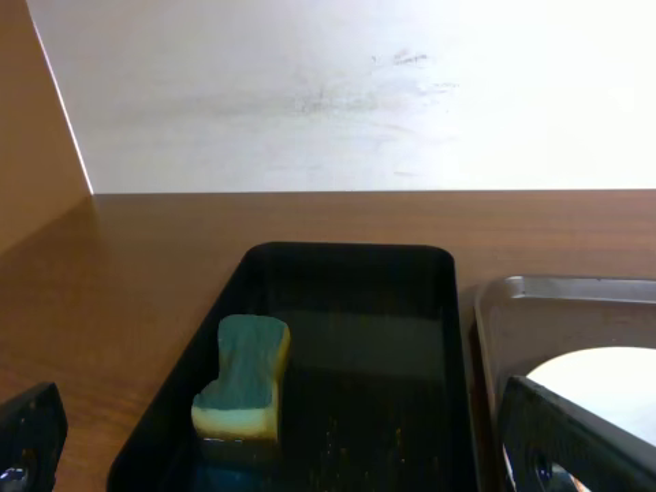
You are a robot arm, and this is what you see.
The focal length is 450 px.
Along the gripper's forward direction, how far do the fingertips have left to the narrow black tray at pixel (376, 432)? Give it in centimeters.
13.2 cm.

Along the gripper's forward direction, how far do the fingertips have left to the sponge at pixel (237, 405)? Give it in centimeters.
13.5 cm.

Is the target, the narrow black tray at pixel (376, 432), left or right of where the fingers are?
Right.

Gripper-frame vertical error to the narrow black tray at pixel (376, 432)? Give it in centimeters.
15.9 cm down.

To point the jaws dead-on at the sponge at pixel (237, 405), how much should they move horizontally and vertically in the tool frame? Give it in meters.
0.030 m left and 0.139 m down.

